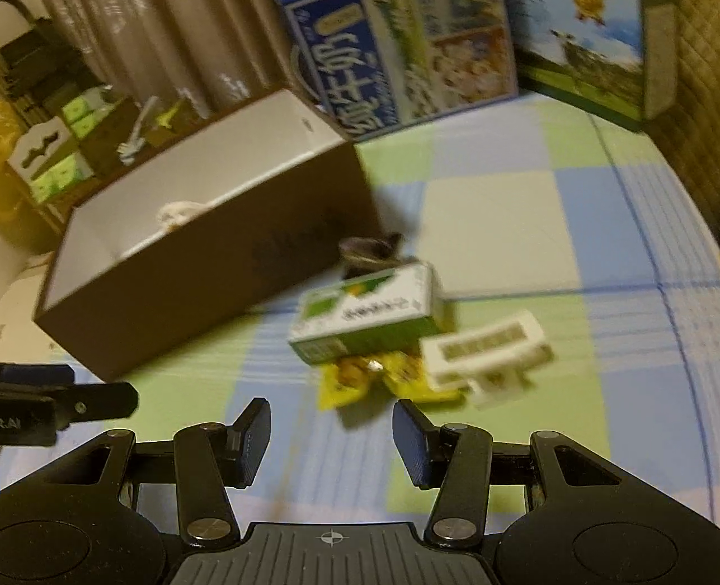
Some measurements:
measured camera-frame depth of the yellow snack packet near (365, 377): 29.2cm
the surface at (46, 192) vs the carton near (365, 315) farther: the surface at (46, 192)
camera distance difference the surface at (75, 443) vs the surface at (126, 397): 16.4cm
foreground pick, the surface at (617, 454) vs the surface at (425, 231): the surface at (617, 454)
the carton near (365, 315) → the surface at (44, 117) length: 191.8cm
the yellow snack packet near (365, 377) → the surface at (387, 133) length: 39.3cm
